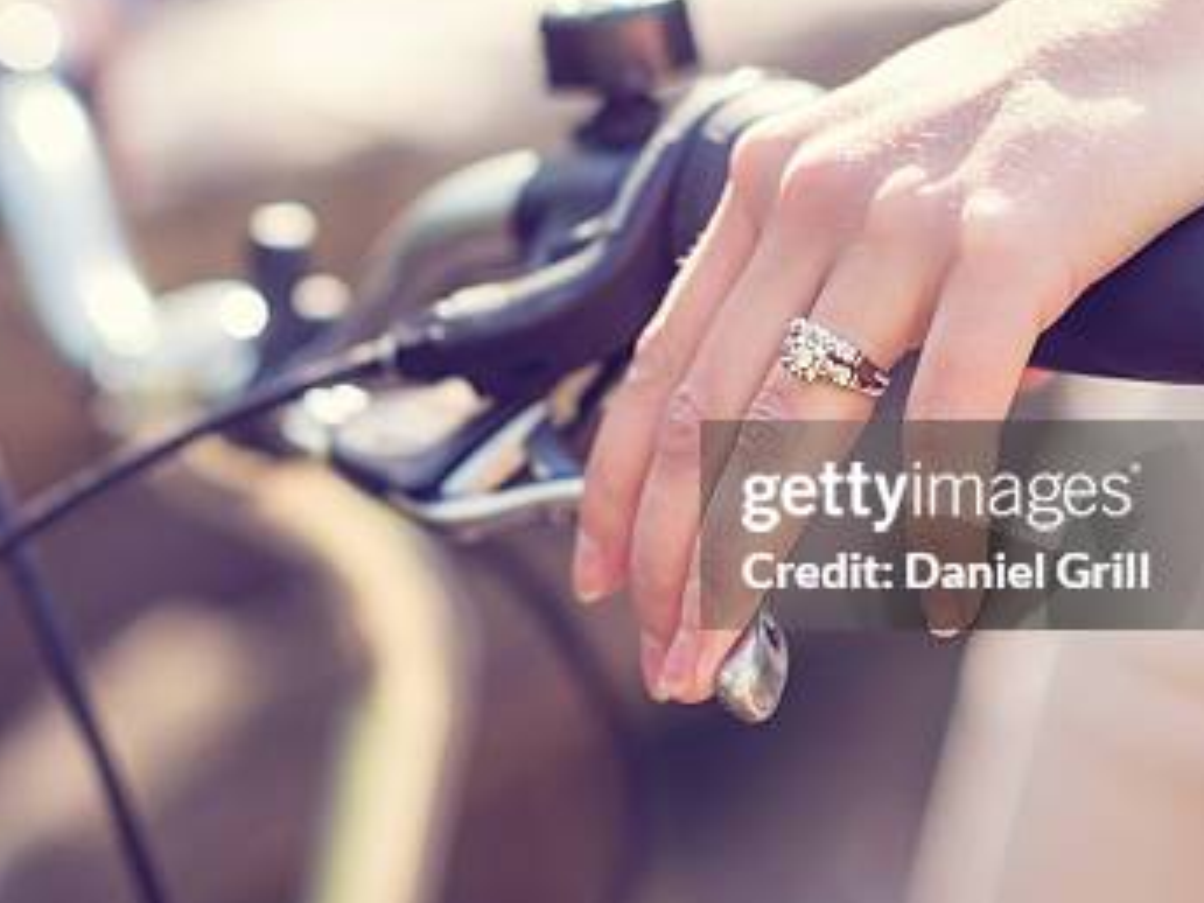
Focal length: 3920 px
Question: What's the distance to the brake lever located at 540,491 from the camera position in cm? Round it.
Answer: 71

